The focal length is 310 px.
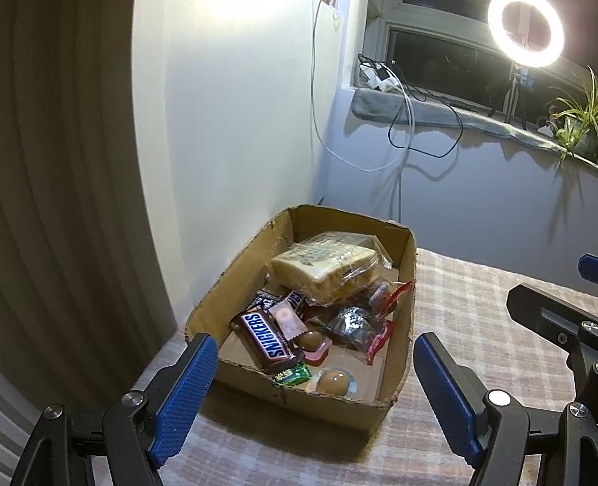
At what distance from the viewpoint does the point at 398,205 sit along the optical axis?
820 millimetres

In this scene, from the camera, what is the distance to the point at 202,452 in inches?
7.19

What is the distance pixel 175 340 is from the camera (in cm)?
27.8

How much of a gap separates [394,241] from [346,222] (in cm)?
6.8

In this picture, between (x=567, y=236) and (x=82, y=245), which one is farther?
(x=567, y=236)

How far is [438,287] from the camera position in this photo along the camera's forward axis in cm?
36.6

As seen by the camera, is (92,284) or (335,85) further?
(335,85)

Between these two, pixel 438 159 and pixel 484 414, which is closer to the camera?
pixel 484 414

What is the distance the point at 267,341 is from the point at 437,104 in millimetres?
706

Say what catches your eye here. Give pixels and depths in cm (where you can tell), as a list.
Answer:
- shallow cardboard box (398,323)
- red-edged wrapper (356,328): 27.4 cm
- wrapped bread pack (327,266): 27.3 cm
- potted plant (581,125)
- ring light (526,28)
- small green candy (295,375): 24.0 cm

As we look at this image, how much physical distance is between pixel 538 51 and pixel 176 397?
3.594ft

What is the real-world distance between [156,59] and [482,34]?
4.941 ft

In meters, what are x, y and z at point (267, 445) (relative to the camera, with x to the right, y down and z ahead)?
(-0.026, 0.153, 0.194)

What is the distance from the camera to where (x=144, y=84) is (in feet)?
0.580

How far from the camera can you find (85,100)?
17.9 centimetres

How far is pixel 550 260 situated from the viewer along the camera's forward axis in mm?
707

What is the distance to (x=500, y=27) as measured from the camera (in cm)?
57.9

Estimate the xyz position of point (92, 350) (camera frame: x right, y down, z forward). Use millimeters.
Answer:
(-273, 136, 314)
